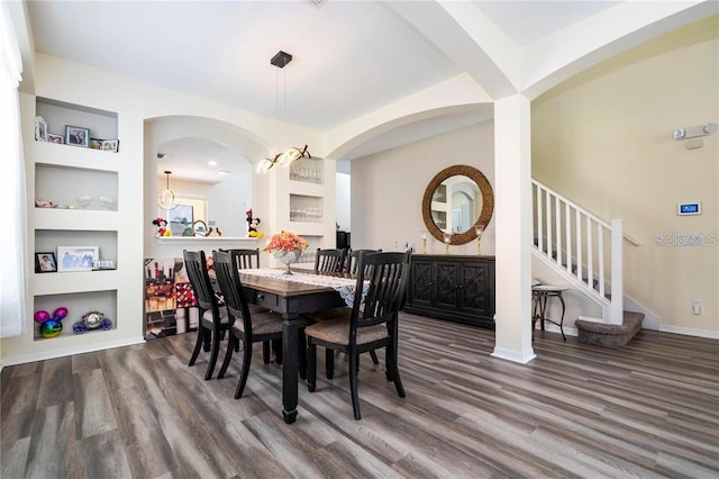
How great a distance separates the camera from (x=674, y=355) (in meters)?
2.97

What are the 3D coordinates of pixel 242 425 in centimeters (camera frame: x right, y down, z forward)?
(-68, 107, 188)

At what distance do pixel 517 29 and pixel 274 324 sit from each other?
3.03 metres

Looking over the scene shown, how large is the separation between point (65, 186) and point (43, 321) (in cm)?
137

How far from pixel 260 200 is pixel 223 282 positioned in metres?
2.94

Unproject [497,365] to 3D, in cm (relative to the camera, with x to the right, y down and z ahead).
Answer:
(117, 107, 278)

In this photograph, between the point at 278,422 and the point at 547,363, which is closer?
the point at 278,422

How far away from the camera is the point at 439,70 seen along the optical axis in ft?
10.8

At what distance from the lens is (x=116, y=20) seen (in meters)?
2.62

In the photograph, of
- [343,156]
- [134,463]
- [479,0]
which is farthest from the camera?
[343,156]

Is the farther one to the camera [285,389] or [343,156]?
[343,156]

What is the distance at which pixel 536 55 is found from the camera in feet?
9.23

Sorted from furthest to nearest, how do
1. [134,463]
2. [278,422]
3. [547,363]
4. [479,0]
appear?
[547,363], [479,0], [278,422], [134,463]

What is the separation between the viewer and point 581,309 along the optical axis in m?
3.69

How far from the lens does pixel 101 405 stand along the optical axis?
212cm

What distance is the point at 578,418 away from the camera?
76.3 inches

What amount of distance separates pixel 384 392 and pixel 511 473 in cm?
95

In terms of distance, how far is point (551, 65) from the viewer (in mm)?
2719

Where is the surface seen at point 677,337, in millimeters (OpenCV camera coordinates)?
(3415, 1054, 3508)

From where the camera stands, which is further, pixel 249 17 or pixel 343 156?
pixel 343 156

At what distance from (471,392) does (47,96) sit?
454 cm

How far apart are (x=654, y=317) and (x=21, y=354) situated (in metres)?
6.55

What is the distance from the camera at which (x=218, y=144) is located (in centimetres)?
500
